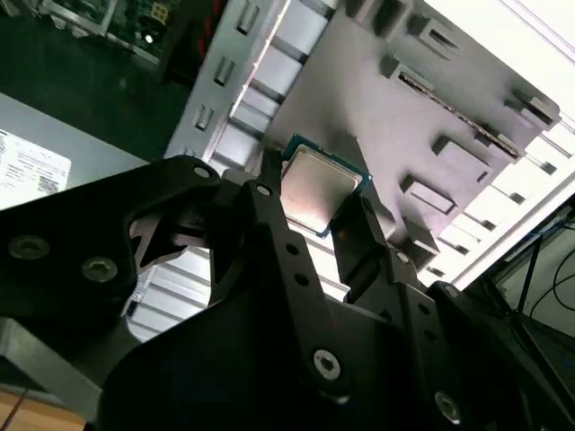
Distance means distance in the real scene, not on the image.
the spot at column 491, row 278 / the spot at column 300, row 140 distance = 149.7 cm
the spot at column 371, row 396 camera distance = 6.7 cm
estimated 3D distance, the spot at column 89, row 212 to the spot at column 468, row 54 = 31.5 cm
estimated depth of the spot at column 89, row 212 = 7.7 cm
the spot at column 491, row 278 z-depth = 137.7 cm
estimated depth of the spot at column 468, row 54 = 28.9 cm
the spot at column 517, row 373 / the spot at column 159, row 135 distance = 29.7 cm
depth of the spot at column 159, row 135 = 30.8 cm
